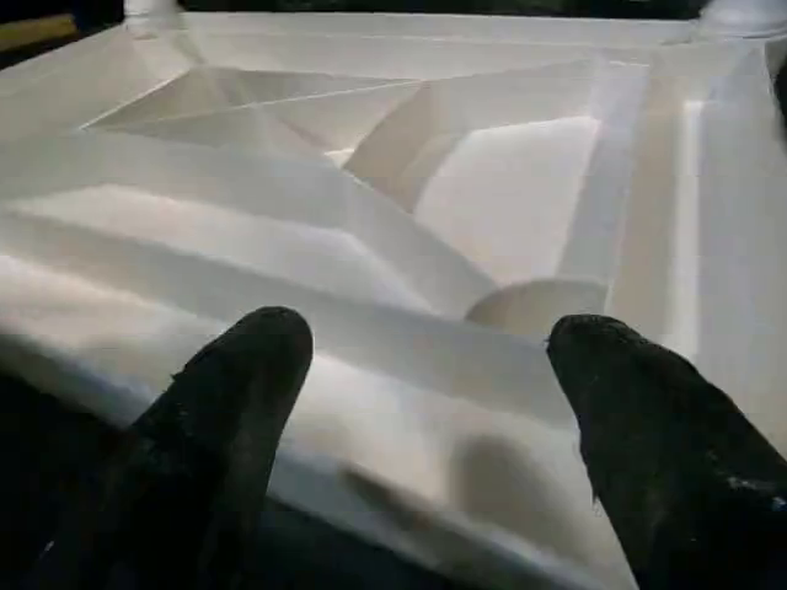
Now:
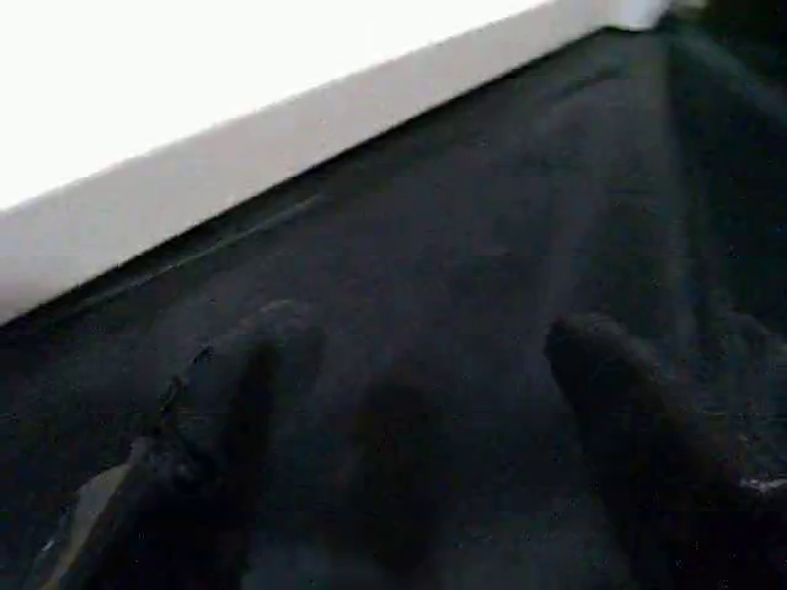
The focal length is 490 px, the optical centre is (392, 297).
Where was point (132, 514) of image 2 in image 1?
on the gripper
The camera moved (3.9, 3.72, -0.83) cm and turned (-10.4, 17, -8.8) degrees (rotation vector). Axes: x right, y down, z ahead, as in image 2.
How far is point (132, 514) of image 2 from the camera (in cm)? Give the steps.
Match in image 1: it moves with the camera, so can't triangulate
Estimated depth ~ 5.6 cm
